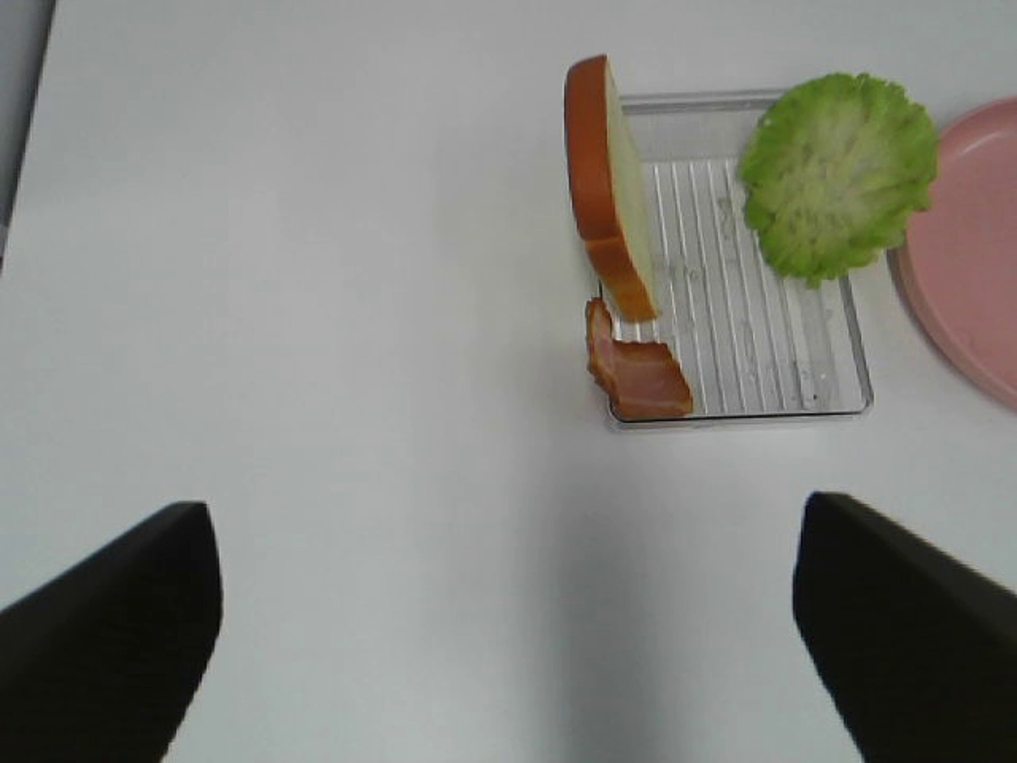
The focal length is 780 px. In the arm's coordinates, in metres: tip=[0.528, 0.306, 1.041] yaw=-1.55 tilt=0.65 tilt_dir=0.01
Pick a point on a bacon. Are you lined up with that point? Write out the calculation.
Bacon: pixel (641, 377)
Where the gripper would land if lowered straight down: (487, 572)
Error right in the image ≈ 0.085 m
Error up in the image ≈ 0.106 m
Image right, in the arm's axes = (cos(yaw), sin(yaw)) = (cos(-1.55), sin(-1.55)) = (0.021, -1.000)
Image up, in the arm's axes = (-sin(yaw), cos(yaw)) = (1.000, 0.021)
Move = error right × image right + error up × image up = 0.085 × (0.021, -1.000) + 0.106 × (1.000, 0.021) = (0.108, -0.083) m
Target = tip + move = (0.528, 0.306) + (0.108, -0.083) = (0.636, 0.223) m
Length of the move = √(0.108² + (-0.083)²) = 0.136 m
Lined up (within 0.02 m)? 0.136 ≥ 0.02, so no
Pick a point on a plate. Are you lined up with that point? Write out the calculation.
Plate: pixel (958, 258)
Where the gripper would land if lowered straight down: (487, 572)
Error right in the image ≈ 0.275 m
Error up in the image ≈ 0.181 m
Image right, in the arm's axes = (cos(yaw), sin(yaw)) = (cos(-1.55), sin(-1.55)) = (0.021, -1.000)
Image up, in the arm's axes = (-sin(yaw), cos(yaw)) = (1.000, 0.021)
Move = error right × image right + error up × image up = 0.275 × (0.021, -1.000) + 0.181 × (1.000, 0.021) = (0.187, -0.271) m
Target = tip + move = (0.528, 0.306) + (0.187, -0.271) = (0.715, 0.035) m
Length of the move = √(0.187² + (-0.271)²) = 0.329 m
Lined up (within 0.02 m)? 0.329 ≥ 0.02, so no
